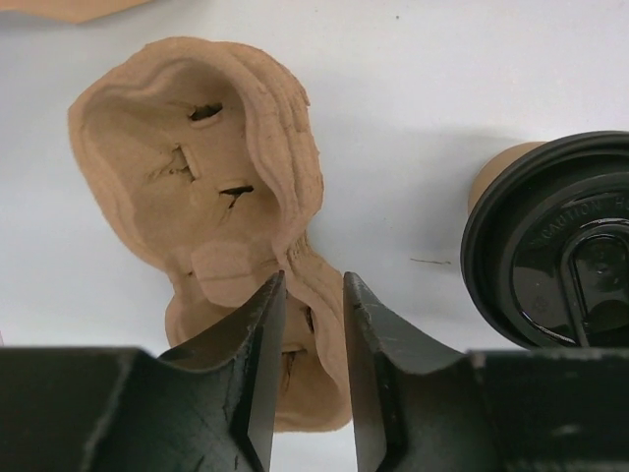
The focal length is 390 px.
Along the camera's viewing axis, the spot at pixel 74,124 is 17 cm out.
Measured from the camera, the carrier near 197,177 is 22 cm away.
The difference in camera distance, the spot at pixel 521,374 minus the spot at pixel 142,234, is -17 cm.
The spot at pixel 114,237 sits 30 cm from the camera.
